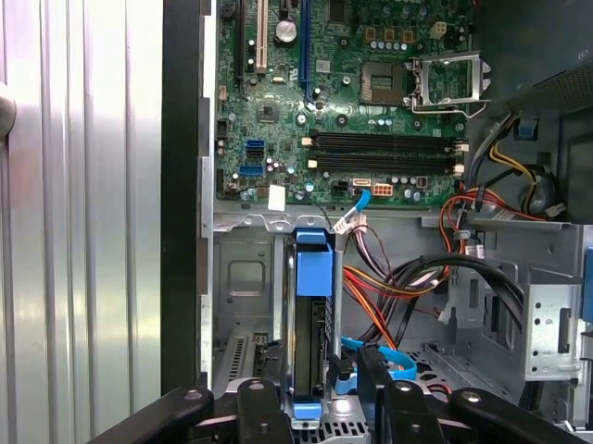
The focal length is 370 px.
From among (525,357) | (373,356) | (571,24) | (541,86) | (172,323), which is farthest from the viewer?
(541,86)

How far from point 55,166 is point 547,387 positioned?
0.454 meters

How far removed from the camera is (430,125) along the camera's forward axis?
1.180ft

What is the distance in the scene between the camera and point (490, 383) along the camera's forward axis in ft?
1.007

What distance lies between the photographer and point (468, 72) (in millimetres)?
345

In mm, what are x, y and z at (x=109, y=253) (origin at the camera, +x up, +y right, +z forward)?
(-27, -185, 362)

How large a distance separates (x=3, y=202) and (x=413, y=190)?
0.401 metres

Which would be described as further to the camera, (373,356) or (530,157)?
(530,157)

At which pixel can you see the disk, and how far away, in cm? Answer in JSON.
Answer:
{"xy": [315, 324], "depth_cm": 22.3}

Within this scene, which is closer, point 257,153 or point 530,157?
point 257,153

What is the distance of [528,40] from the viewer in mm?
285

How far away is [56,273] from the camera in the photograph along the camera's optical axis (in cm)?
35.9

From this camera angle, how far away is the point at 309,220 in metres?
0.217

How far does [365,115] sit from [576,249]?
20.8cm

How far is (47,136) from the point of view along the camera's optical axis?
0.353m

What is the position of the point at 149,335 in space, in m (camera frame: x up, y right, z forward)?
(-0.110, -0.148, 0.368)

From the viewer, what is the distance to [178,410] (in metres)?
0.095

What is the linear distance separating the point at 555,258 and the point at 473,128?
17.8 cm
